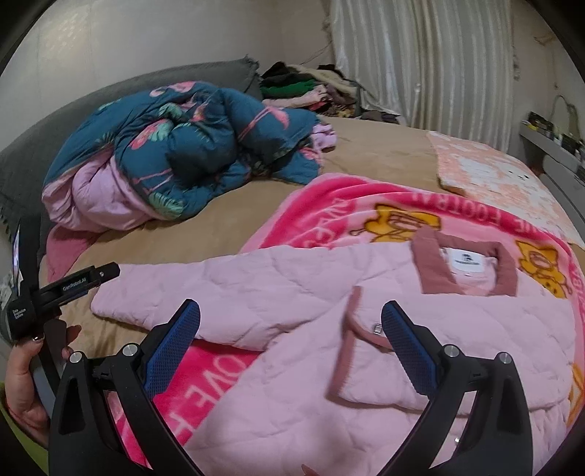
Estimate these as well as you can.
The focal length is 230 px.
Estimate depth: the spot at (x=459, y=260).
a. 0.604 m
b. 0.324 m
b.
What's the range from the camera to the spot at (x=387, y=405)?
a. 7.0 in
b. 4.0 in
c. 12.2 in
a.
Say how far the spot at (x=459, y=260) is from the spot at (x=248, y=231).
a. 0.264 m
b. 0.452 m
b.
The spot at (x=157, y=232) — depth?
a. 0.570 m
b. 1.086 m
a.
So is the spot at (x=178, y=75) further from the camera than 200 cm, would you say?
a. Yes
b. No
b.
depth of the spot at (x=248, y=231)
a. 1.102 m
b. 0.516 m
b.
